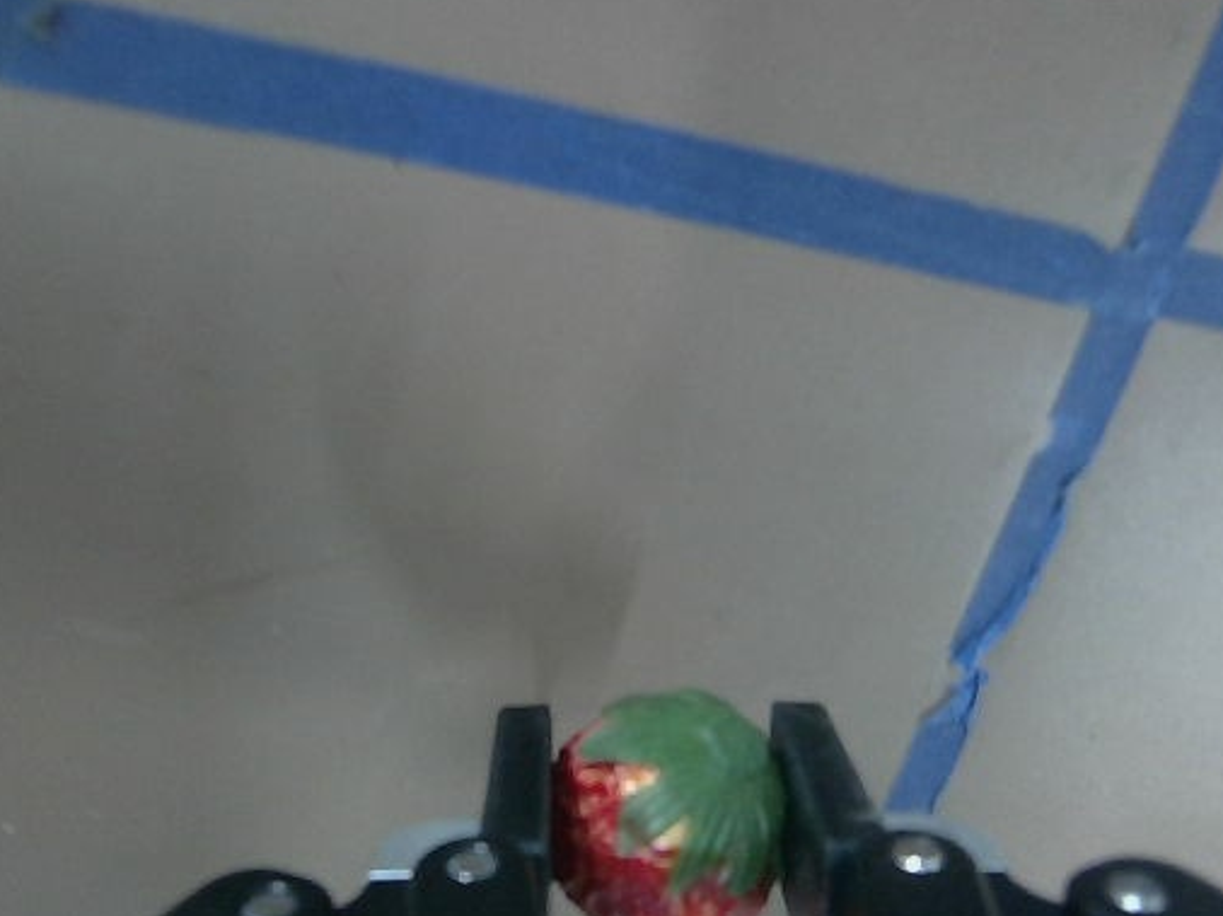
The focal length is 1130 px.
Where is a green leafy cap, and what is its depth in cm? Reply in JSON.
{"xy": [721, 789], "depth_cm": 13.2}
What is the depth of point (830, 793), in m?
0.130
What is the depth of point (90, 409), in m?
0.135
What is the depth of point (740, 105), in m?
0.132
